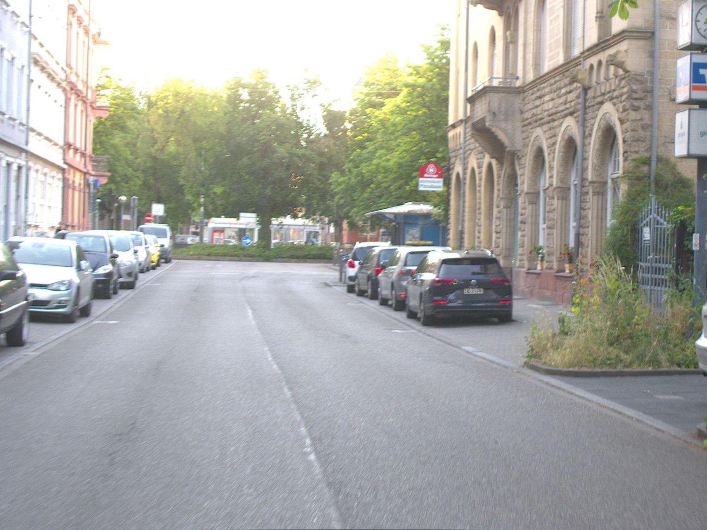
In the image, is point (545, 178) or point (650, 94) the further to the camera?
point (545, 178)

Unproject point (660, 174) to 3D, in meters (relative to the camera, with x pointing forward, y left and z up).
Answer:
(28.57, -5.79, 1.69)

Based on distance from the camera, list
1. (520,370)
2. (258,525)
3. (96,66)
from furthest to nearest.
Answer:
(96,66), (520,370), (258,525)

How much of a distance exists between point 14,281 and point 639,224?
13837 mm

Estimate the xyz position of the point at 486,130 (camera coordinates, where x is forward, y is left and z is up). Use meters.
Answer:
(41.32, -3.62, 3.66)

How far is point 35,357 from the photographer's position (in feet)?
59.7

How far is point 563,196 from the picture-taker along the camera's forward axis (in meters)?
35.4

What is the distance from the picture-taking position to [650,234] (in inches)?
1112

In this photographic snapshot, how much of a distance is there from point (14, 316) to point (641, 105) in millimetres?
14872

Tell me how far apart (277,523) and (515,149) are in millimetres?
33927

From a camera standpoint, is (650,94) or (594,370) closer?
(594,370)

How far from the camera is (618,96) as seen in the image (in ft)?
99.9

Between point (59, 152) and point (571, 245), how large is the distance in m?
31.1

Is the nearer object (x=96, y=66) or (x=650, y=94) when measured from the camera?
(x=650, y=94)

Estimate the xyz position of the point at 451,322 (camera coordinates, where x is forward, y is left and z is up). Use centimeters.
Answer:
(2930, -191, -110)

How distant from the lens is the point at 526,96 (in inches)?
1524

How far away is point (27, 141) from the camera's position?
51033 mm

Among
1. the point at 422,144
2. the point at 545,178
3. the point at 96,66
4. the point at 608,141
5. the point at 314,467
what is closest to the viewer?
the point at 314,467

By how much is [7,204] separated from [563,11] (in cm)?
2073

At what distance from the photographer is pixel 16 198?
50.2 metres

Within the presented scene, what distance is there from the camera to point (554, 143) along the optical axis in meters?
36.6

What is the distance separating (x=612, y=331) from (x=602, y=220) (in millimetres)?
12996

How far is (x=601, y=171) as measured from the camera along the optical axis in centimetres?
3189
